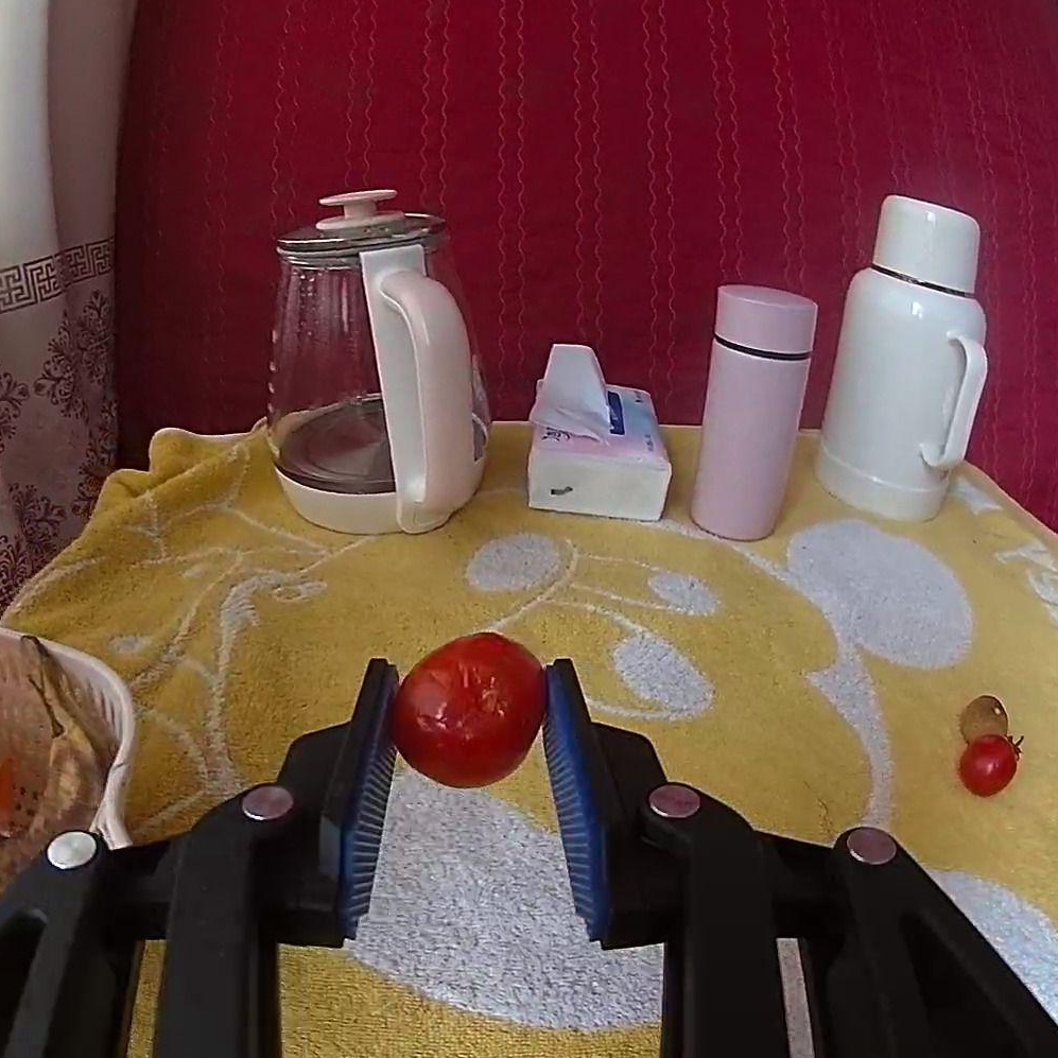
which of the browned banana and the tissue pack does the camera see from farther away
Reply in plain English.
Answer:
Of the browned banana and the tissue pack, the one with the larger depth is the tissue pack.
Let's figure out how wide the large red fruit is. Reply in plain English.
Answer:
The width of the large red fruit is 2.5 centimeters.
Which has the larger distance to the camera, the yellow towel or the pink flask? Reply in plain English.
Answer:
Of the yellow towel and the pink flask, the one with the larger depth is the pink flask.
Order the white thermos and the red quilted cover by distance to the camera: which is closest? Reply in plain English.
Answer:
In the depth comparison of the white thermos and the red quilted cover, the closer one is the white thermos.
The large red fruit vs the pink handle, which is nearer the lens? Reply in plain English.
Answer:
For the large red fruit versus the pink handle, closer to the camera is the large red fruit.
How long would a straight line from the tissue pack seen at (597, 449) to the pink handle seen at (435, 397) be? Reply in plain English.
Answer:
The pink handle lies at a distance from the tissue pack of about 13.6 centimeters.
